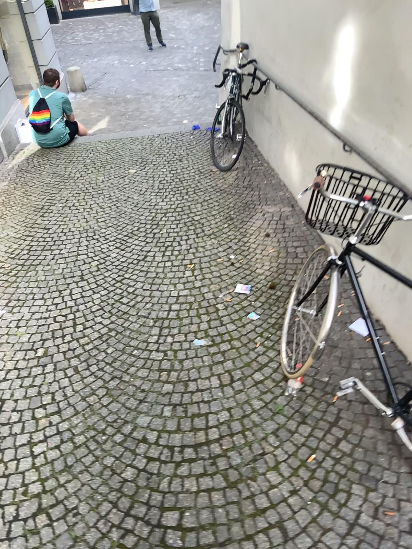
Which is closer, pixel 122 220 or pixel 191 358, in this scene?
pixel 191 358

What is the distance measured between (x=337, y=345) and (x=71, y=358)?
1.46 m

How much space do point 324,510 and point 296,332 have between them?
2.75 ft

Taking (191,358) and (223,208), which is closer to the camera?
(191,358)

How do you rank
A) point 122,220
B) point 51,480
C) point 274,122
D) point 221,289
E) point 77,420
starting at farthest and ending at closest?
point 274,122
point 122,220
point 221,289
point 77,420
point 51,480

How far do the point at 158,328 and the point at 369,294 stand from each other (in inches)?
48.3

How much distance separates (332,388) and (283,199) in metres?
2.12

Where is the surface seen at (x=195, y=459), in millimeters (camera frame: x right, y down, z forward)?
(-43, 833, 1987)

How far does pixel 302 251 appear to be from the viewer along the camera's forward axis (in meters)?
3.22

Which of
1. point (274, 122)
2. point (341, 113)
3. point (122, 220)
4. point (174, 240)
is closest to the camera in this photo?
point (341, 113)

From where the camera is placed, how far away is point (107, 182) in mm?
4613

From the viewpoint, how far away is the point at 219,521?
5.77 ft

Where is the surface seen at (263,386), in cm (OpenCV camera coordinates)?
(29, 59, 228)

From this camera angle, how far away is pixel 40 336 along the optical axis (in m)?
2.71

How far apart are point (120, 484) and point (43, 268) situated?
6.22 feet

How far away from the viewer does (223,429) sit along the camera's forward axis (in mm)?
2096

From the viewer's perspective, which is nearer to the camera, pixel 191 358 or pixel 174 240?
pixel 191 358

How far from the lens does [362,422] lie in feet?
6.66

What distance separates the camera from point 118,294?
9.95 ft

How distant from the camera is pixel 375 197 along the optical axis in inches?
83.2

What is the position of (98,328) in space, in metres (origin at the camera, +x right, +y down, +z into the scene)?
(-0.64, 0.36, 2.75)

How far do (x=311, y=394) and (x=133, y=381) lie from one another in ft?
2.99

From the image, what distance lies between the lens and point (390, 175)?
2.24 m
